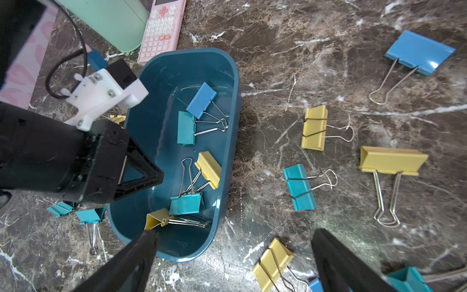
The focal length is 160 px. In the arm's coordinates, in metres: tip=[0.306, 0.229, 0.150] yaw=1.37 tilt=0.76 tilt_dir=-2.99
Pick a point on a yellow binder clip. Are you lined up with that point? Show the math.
Yellow binder clip: at (396, 161)
Where the gripper would land, going straight down: (264, 211)
Offset right in the picture ~ 0.146 m
Offset up in the picture ~ 0.055 m
Picture right, in the arm's axes = (cos(yaw), sin(yaw)) = (cos(1.37), sin(1.37)) = (0.199, 0.980)
Picture up, in the arm's axes = (-sin(yaw), cos(yaw)) = (-0.980, 0.199)
Move = offset right * picture right + offset up * picture up = 0.146 * (0.199, 0.980) + 0.055 * (-0.980, 0.199) = (-0.025, 0.154) m
Target = tip + move = (0.306, 0.229) + (-0.025, 0.154) = (0.281, 0.383) m
Length of the move = sqrt((-0.025)**2 + 0.154**2) = 0.156 m
Lined up (within 0.02 m)? 0.156 >= 0.02, so no
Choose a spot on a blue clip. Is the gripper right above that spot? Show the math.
Blue clip: at (406, 279)
Where the gripper would land, going straight down: (264, 211)
Offset right in the picture ~ 0.137 m
Offset up in the picture ~ -0.052 m
Picture right, in the arm's axes = (cos(yaw), sin(yaw)) = (cos(1.37), sin(1.37)) = (0.199, 0.980)
Picture up, in the arm's axes = (-sin(yaw), cos(yaw)) = (-0.980, 0.199)
Move = offset right * picture right + offset up * picture up = 0.137 * (0.199, 0.980) + (-0.052) * (-0.980, 0.199) = (0.078, 0.124) m
Target = tip + move = (0.306, 0.229) + (0.078, 0.124) = (0.384, 0.353) m
Length of the move = sqrt(0.078**2 + 0.124**2) = 0.146 m
Lined up (within 0.02 m)? 0.146 >= 0.02, so no
